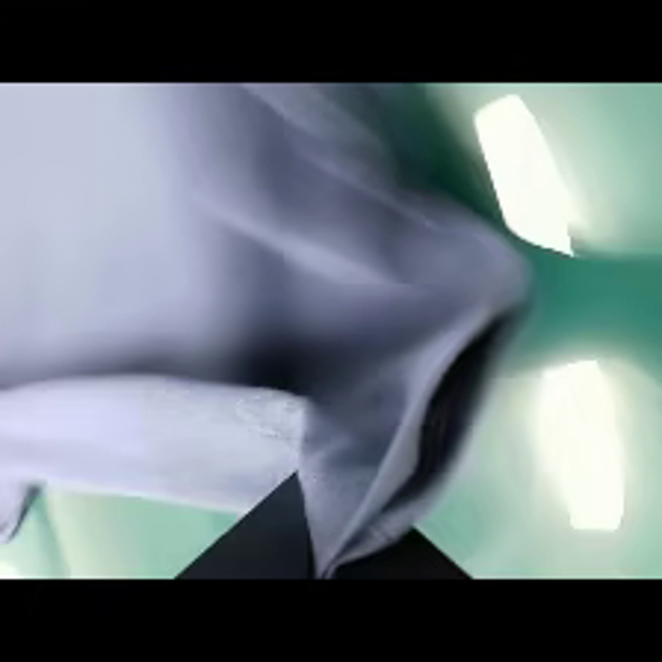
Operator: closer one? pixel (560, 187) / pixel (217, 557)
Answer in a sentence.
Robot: That would be pixel (217, 557).
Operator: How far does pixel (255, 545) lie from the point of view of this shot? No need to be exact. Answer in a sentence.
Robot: It's roughly 5 inches from the lens.
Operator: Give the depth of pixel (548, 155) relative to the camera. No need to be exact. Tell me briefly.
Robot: Close to 7 inches.
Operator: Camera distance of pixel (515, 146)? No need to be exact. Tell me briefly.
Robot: 7 inches from the camera.
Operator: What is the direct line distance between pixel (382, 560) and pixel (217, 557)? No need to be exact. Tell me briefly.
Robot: About 1 inch.
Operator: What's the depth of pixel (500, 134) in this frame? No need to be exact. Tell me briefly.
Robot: 7 inches, roughly.
